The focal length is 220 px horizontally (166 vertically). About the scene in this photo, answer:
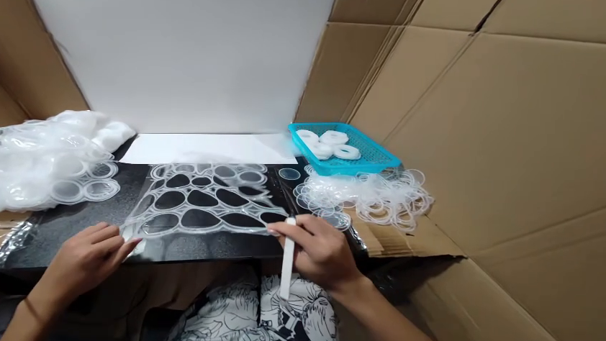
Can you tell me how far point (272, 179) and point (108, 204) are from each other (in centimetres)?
36.7

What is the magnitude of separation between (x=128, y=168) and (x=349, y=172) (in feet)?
1.775

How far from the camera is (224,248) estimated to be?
0.382 meters

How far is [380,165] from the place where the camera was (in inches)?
25.30

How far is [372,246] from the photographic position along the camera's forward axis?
0.475 meters

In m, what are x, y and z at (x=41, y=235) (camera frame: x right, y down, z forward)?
(-0.441, 0.155, 0.288)

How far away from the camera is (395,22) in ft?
1.772

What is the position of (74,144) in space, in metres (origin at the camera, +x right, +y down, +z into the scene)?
(-0.465, -0.068, 0.351)

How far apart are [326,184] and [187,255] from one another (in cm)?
35.2

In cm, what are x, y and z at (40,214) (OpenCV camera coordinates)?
(-48.2, 11.5, 31.1)

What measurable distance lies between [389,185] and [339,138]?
0.242 metres

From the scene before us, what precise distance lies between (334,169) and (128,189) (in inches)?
19.04

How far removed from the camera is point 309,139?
68.9 centimetres

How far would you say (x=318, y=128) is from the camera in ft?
2.421

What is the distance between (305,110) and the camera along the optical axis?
69.4 cm

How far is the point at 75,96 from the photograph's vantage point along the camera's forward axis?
0.407 m

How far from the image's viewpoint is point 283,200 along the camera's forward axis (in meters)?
0.515

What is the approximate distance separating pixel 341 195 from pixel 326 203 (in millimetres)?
40
